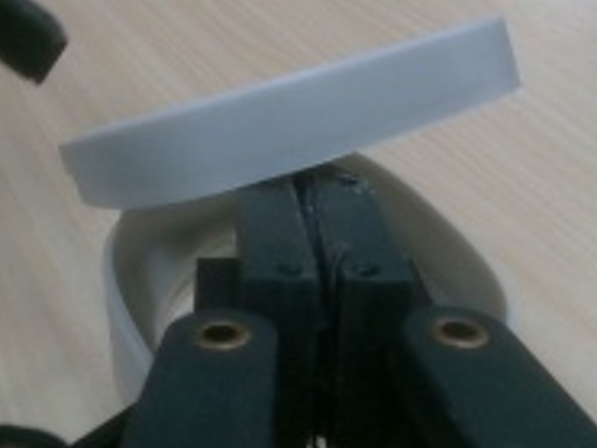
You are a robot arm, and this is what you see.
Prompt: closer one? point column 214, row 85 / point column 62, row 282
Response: point column 62, row 282

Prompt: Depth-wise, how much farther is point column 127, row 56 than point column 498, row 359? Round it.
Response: 31 cm

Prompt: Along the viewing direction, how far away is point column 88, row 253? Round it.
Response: 28 cm

